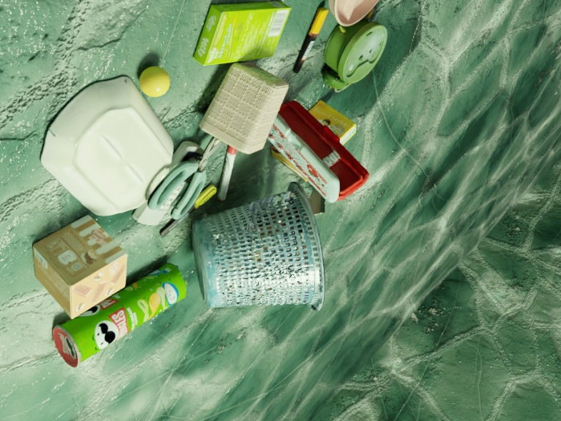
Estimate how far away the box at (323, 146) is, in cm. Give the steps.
Opposite edges: (278, 111), (357, 190)
Real size parallel to the image plane ≈ 18.3 cm
Size in pixels = √((357 - 278)² + (190 - 111)²) = 112 px
Focal length ≈ 740 px
Depth = focal length · real size / size in pixels = 740 · 18.3 / 112 = 120.9 cm
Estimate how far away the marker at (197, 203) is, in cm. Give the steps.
Opposite edges: (159, 233), (216, 186)
Real size parallel to the image plane ≈ 12.4 cm
Size in pixels = √((216 - 159)² + (233 - 186)²) = 74 px
Depth = focal length · real size / size in pixels = 740 · 12.4 / 74 = 124.0 cm
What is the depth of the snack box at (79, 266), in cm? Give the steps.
Opposite edges: (44, 288), (118, 242)
Real size parallel to the image plane ≈ 12.1 cm
Size in pixels = √((118 - 44)² + (288 - 242)²) = 87 px
Depth = focal length · real size / size in pixels = 740 · 12.1 / 87 = 102.9 cm
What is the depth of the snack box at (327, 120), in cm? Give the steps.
Opposite edges: (340, 112), (287, 167)
Real size parallel to the image plane ≈ 14.0 cm
Size in pixels = √((340 - 287)² + (167 - 112)²) = 76 px
Depth = focal length · real size / size in pixels = 740 · 14.0 / 76 = 136.3 cm
